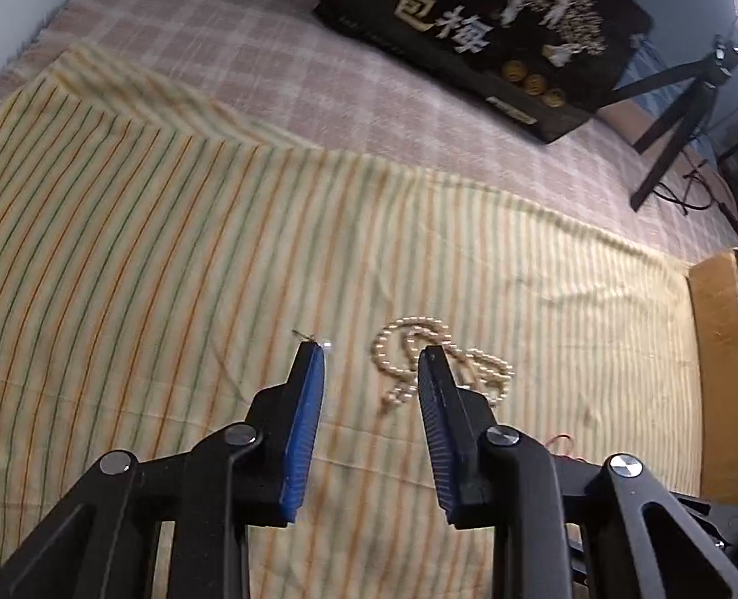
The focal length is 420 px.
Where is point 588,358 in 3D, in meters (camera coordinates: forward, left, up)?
(0.251, -0.147, -0.043)

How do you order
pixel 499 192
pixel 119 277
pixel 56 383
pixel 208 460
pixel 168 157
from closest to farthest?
pixel 208 460, pixel 56 383, pixel 119 277, pixel 168 157, pixel 499 192

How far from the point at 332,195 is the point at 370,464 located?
0.134 metres

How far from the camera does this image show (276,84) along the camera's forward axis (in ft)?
0.732

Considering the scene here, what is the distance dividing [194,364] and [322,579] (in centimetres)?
11.0

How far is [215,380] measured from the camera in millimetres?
163

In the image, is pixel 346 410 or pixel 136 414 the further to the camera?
pixel 346 410

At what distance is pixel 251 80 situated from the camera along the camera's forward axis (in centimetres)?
21.8

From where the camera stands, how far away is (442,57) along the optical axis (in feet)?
0.857

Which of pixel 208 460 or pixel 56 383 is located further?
pixel 56 383

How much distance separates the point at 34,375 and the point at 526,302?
262 mm

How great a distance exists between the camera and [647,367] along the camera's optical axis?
10.80 inches

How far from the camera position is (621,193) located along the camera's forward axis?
0.344 metres

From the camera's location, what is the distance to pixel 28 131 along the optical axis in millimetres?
149

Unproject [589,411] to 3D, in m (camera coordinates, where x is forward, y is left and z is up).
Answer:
(0.238, -0.142, -0.077)

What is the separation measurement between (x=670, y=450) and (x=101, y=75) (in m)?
0.470

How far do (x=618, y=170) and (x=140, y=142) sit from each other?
0.414m

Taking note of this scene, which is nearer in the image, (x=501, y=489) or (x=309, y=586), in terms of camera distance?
(x=501, y=489)

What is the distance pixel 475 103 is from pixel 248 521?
12.32 inches

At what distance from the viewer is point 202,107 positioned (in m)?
0.195

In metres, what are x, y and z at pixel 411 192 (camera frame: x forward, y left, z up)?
(0.234, -0.024, 0.062)

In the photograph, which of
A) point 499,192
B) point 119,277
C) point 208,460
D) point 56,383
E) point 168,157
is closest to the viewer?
point 208,460

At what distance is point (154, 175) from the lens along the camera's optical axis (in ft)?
0.577
